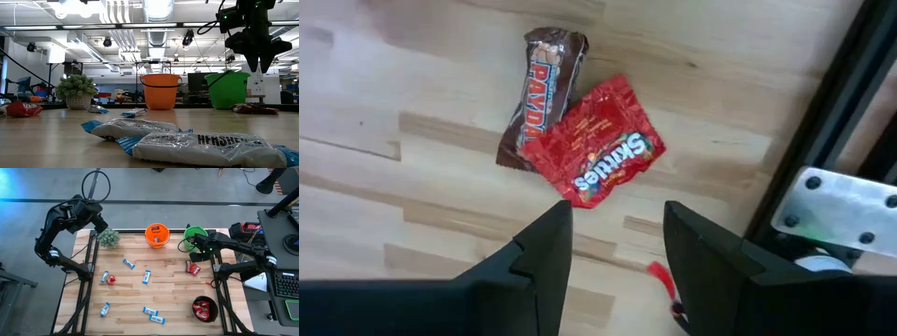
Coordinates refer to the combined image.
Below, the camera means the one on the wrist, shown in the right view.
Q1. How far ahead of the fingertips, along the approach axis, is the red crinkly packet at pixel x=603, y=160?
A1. 10.7 centimetres

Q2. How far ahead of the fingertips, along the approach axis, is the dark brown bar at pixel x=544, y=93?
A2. 9.2 centimetres

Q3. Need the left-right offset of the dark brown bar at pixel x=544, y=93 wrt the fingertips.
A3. left: 4.2 centimetres

